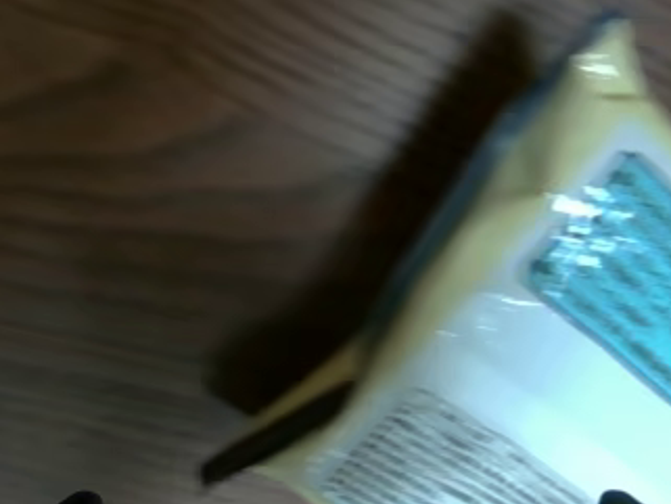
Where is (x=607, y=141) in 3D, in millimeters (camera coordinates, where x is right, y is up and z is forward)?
(53, 22, 135)

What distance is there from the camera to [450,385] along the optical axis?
14.6 cm

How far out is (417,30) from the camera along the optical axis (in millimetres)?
161

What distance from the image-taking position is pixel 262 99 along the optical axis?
162 millimetres

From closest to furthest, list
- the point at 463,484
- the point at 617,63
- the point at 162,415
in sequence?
the point at 617,63 < the point at 463,484 < the point at 162,415

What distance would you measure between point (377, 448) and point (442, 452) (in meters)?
0.015

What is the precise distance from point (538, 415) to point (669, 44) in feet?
0.315

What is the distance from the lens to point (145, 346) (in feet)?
0.570

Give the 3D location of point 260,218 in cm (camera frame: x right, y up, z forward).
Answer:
(-1.9, 0.8, 16.9)

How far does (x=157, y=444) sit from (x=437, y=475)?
76mm

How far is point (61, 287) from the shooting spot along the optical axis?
168 mm

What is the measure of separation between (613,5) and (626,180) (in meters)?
0.054

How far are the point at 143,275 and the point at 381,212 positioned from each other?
0.061m

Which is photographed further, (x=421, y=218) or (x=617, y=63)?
(x=421, y=218)

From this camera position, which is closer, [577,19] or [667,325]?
[667,325]

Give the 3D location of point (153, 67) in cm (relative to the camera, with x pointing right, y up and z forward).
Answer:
(-4.2, 4.2, 15.8)

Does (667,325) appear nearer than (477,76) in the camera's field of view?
Yes

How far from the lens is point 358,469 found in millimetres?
152

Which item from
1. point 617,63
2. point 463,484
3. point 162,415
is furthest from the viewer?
point 162,415

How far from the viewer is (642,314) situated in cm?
14.3

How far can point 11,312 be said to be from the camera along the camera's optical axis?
0.552 feet

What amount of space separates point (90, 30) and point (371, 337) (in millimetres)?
93

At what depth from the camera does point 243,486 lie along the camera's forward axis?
18.6 centimetres
